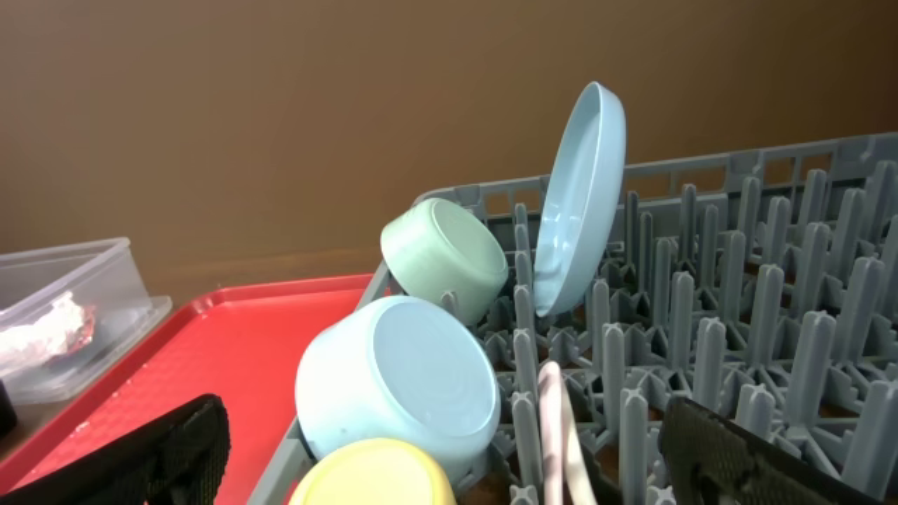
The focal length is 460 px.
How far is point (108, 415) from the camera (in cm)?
41.7
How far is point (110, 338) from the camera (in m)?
0.535
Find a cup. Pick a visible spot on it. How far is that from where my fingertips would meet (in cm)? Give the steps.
Where the fingertips would meet: pixel (443, 418), depth ≈ 9.5 cm
Cup: pixel (373, 474), depth ≈ 16.3 cm
Ahead = object depth − fingertip depth = 16.3 − 9.5 = 6.8 cm
Right of the fingertips ≈ -2.5 cm
Down from the fingertips ≈ 4.5 cm
Distance = √(ahead² + right² + down²) = √(6.8² + (-2.5)² + 4.5²) = 8.5 cm
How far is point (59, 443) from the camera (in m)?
0.395
